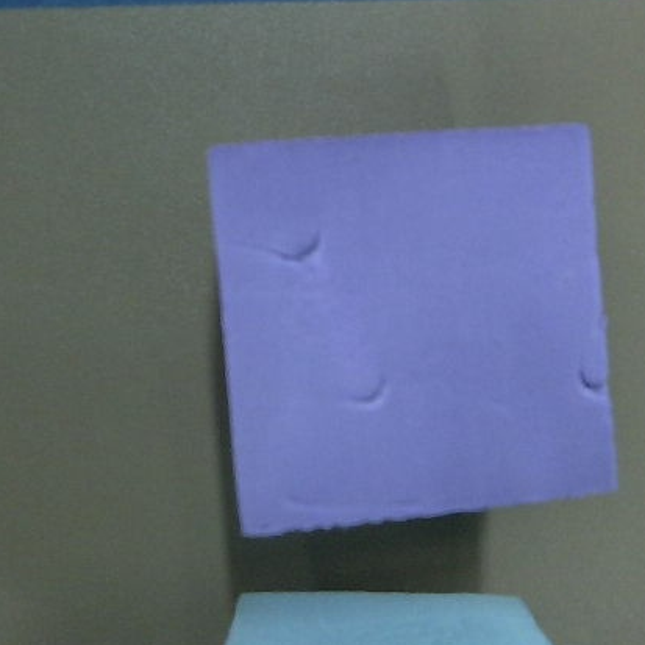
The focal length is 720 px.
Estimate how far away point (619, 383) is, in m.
0.179
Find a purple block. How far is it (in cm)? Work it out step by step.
Location: (414, 324)
Opposite edges: (397, 134), (430, 515)
Apparent size = √((430 - 397)² + (515 - 134)²) = 382 px
True size ≈ 5.9 cm
Depth = focal length · true size / apparent size = 720 · 5.9 / 382 = 11.1 cm
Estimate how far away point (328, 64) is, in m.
0.168
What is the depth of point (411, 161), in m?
0.111
